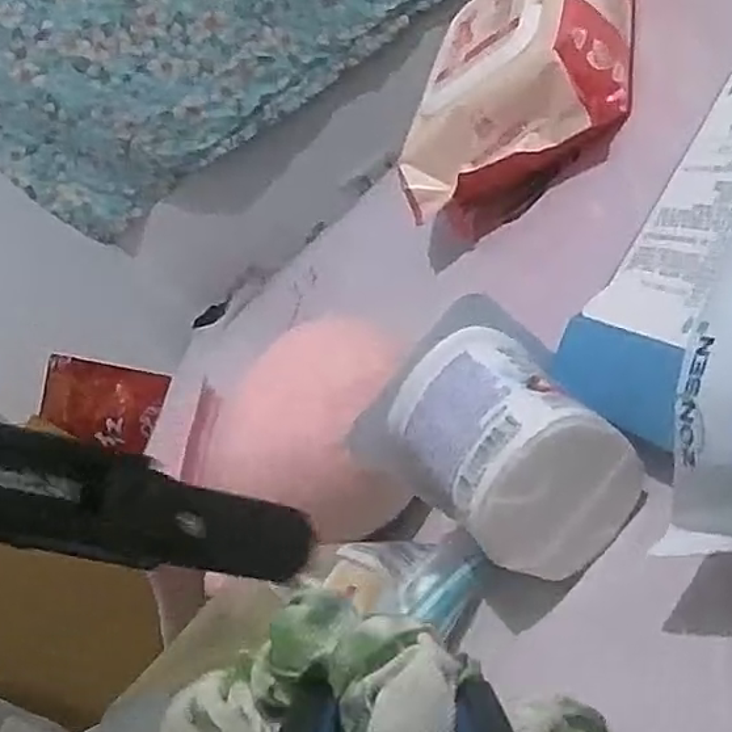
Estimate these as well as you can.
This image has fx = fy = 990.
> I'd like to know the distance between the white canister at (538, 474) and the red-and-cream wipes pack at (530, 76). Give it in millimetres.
215 millimetres.
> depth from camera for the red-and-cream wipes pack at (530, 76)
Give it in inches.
15 inches.
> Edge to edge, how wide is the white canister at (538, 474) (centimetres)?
4 centimetres.
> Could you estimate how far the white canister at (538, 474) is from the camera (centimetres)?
25 centimetres.
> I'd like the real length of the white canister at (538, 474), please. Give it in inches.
3 inches.
